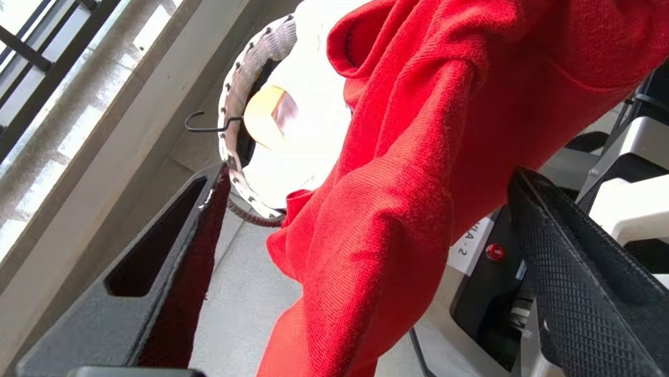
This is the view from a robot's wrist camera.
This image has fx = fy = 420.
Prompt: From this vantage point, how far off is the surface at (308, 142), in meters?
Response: 0.766 meters

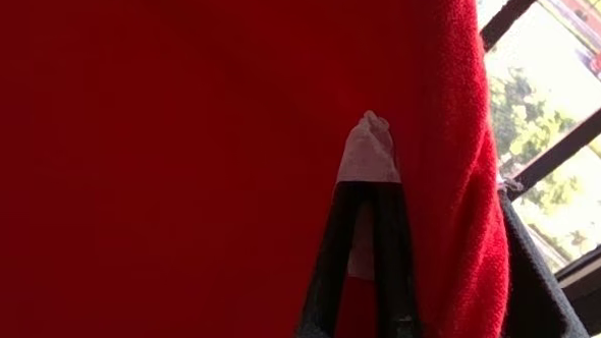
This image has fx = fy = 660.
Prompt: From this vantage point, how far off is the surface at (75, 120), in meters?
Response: 0.169 meters

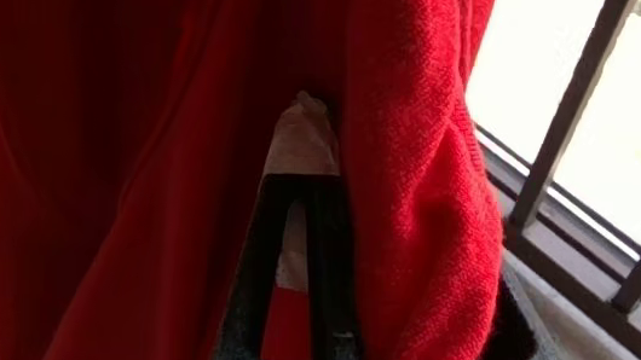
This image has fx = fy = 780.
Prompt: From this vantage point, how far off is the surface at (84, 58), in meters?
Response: 0.155 meters

